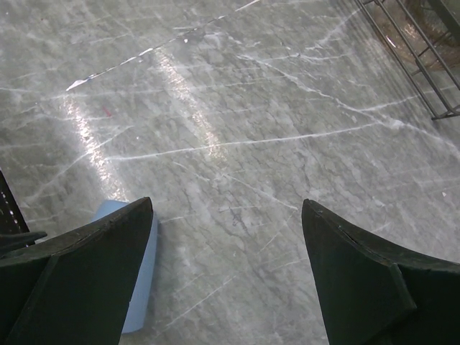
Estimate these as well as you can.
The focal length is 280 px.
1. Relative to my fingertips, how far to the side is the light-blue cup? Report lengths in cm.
9 centimetres to the left
